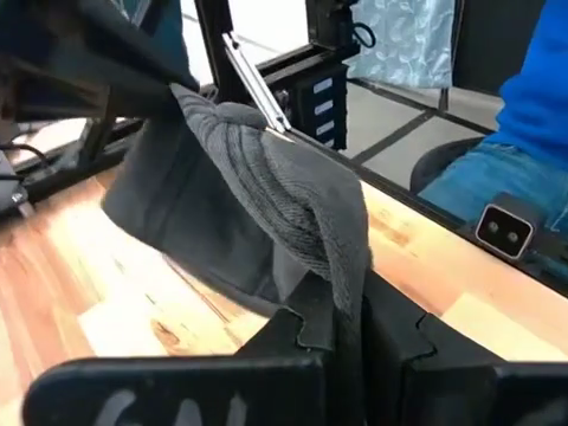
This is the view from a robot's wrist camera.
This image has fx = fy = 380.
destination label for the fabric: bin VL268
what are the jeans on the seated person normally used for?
wearing on the legs
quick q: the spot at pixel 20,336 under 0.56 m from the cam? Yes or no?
Yes
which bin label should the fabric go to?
the fabric should go to bin VL268.
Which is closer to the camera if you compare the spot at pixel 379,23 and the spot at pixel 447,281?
The spot at pixel 447,281
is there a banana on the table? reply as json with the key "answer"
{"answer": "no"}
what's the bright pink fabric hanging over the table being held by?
a dark gripper, but the fabric is grey
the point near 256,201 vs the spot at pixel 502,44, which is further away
The spot at pixel 502,44
